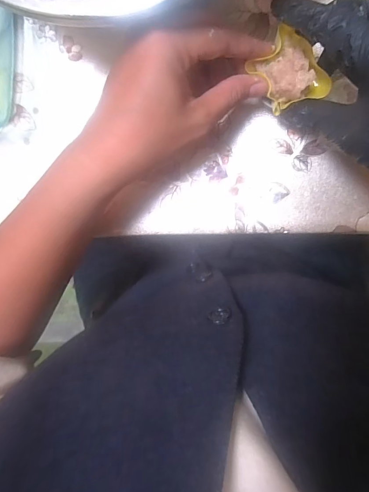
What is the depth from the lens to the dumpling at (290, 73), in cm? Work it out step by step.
Edge pixels: (279, 24), (326, 97)
Actual size across the line of sight: about 6.2 cm
Apparent size = sqrt((326 - 279)^2 + (97 - 24)^2) = 87 px
Focal length: about 330 px
Distance from the camera = focal length * actual size / apparent size = 330 * 6.2 / 87 = 23.5 cm
